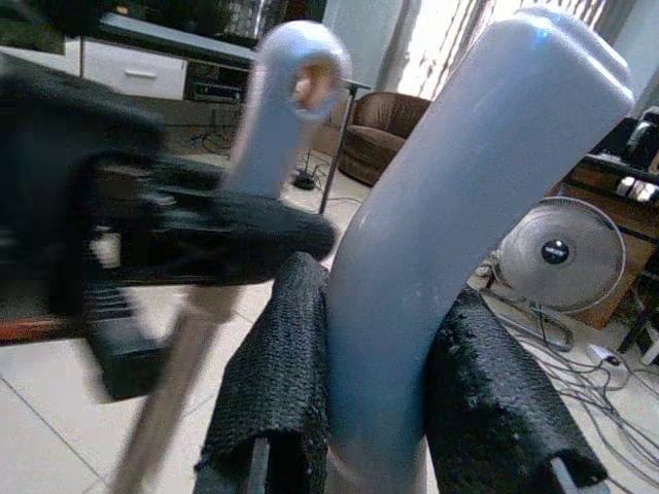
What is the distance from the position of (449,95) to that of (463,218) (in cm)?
2.1

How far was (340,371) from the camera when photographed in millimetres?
74

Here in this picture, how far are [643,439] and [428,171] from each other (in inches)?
53.71

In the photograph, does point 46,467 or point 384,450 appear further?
point 46,467

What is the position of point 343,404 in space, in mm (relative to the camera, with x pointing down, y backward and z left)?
(29, -75, -2)

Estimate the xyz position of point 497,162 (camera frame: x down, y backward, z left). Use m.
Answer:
(-0.013, -0.064, -0.026)

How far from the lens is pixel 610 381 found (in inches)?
49.59

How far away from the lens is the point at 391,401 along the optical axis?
7.4 centimetres

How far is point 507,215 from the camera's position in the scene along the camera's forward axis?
67 millimetres

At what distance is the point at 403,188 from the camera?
70 millimetres

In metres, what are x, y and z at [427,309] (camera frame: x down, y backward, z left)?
(0.011, -0.070, -0.016)

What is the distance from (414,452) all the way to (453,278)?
0.101 feet

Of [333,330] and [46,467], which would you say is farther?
[46,467]

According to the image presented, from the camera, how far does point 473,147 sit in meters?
0.065

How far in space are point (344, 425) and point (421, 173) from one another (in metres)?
0.047

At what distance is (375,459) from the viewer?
74 mm

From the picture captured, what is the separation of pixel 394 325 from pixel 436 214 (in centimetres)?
2.0

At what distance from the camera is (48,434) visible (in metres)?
0.762

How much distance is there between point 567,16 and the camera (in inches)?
2.53

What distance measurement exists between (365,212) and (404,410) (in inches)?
1.41

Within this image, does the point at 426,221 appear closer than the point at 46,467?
Yes
